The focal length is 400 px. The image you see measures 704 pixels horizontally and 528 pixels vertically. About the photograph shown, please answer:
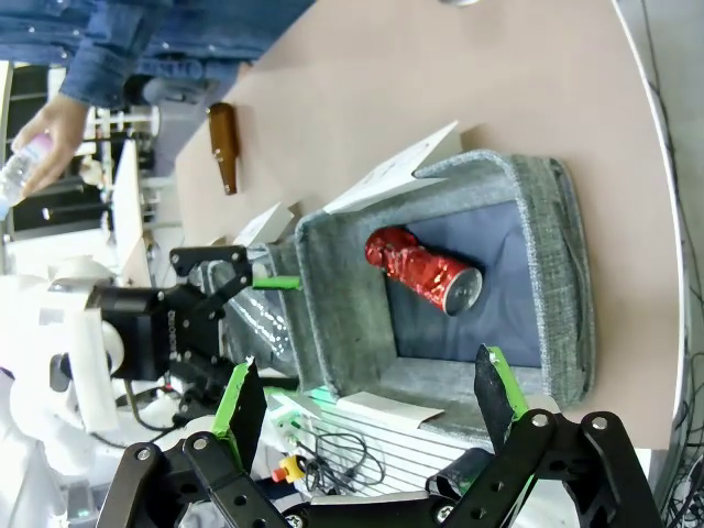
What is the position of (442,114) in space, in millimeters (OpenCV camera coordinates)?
(95, -156, 363)

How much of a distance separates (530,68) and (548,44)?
0.089 ft

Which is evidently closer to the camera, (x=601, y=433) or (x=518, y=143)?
(x=601, y=433)

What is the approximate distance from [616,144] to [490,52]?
0.138 m

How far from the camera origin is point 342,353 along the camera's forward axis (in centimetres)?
47.5

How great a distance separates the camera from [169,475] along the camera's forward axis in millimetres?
88

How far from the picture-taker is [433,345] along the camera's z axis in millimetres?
436

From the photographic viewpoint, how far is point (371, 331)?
491 millimetres

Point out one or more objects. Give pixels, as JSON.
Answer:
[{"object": "red can", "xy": [424, 267]}, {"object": "basket", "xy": [550, 198]}]

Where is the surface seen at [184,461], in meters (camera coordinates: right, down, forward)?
(-0.043, 0.049, 0.093)

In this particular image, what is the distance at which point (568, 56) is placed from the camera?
0.239 meters

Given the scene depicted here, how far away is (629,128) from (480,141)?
142mm

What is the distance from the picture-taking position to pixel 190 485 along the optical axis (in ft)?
0.304

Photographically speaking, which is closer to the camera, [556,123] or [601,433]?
[601,433]

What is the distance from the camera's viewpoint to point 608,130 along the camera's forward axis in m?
0.232

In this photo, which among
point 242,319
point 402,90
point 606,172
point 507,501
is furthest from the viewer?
point 242,319

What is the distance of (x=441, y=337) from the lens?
1.389 ft

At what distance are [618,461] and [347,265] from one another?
41.6 cm
